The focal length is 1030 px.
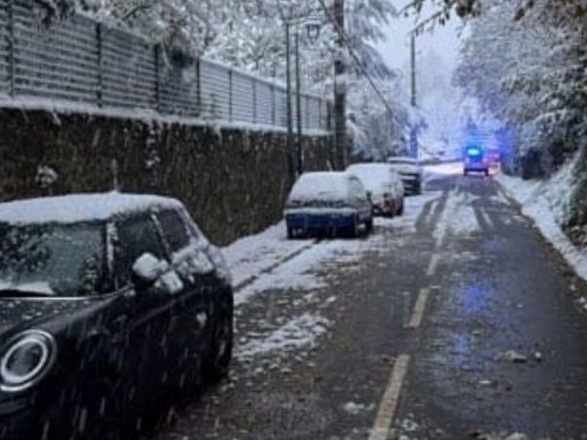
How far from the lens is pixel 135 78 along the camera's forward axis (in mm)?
16655

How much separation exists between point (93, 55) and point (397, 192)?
20094mm

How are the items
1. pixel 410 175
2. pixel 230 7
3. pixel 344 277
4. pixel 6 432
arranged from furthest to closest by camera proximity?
pixel 410 175, pixel 230 7, pixel 344 277, pixel 6 432

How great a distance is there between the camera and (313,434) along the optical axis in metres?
7.03

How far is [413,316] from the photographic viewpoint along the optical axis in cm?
1230

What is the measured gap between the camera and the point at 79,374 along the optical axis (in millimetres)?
5641

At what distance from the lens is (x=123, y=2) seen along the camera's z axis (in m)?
16.4

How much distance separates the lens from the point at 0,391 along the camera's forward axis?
5.24 metres

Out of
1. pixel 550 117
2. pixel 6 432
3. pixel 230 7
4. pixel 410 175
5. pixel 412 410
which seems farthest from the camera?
pixel 410 175

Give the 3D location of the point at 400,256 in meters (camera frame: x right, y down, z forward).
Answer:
(2.03, 0.70, 19.61)

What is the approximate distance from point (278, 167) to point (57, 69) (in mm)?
16448

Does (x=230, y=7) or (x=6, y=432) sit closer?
(x=6, y=432)

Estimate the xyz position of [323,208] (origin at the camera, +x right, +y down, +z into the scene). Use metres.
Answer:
(0.70, -0.26, 24.07)

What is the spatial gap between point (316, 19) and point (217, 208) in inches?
708

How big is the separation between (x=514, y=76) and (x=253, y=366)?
2293 cm

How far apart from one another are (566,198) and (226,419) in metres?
20.9

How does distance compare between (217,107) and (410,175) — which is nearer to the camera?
(217,107)

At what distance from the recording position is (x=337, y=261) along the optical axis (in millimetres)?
18849

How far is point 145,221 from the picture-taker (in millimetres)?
7735

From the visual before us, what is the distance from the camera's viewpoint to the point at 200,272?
329 inches

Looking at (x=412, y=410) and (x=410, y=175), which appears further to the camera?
(x=410, y=175)

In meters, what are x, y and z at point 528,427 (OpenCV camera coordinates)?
(1.64, 1.45, 7.19)

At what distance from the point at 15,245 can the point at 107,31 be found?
8881 millimetres
